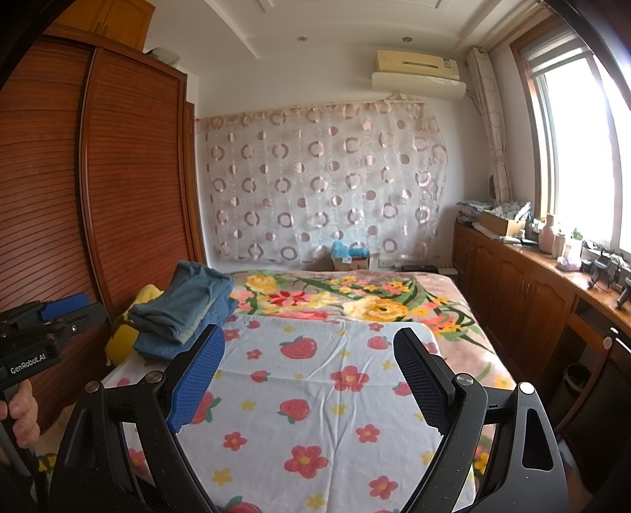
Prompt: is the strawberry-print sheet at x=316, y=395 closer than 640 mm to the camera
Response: Yes

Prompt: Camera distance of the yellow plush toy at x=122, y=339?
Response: 592 mm

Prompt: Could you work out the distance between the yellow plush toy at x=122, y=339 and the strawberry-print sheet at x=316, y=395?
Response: 661 mm

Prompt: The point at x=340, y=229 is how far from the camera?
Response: 2200 mm

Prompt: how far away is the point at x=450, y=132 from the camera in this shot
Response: 1735 mm

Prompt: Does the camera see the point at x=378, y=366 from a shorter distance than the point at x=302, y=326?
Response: Yes

